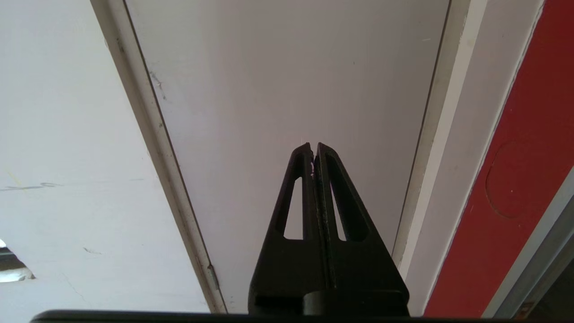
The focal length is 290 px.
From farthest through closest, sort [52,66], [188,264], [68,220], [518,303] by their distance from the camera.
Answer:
[188,264] > [68,220] > [518,303] > [52,66]

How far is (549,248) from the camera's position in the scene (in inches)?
18.45

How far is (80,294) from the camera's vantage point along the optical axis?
0.79 meters

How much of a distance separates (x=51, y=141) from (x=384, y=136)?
639mm

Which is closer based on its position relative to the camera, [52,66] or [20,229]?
[52,66]

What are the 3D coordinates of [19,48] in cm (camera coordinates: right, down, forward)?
(-40.9, -17.8, 43.8)

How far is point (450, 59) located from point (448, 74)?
0.084 feet

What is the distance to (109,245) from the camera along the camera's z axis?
2.284 feet

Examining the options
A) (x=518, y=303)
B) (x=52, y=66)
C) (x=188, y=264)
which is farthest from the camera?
(x=188, y=264)

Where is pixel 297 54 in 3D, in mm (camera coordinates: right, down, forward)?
(15, -190, 495)

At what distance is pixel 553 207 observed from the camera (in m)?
0.44

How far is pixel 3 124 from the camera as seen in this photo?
0.50 m

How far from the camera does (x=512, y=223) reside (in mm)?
528

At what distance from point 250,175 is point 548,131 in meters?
0.52

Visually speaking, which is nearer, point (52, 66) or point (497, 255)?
point (52, 66)

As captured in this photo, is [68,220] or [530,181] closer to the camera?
[530,181]

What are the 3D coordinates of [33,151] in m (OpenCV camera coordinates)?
(-0.475, -0.027, 0.537)

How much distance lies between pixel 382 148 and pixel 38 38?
623 mm

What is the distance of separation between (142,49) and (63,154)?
0.866 ft

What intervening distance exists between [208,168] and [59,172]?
0.946 feet

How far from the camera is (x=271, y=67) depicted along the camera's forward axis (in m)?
0.51

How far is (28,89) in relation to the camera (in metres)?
0.47

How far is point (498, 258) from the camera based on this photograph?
0.57 metres
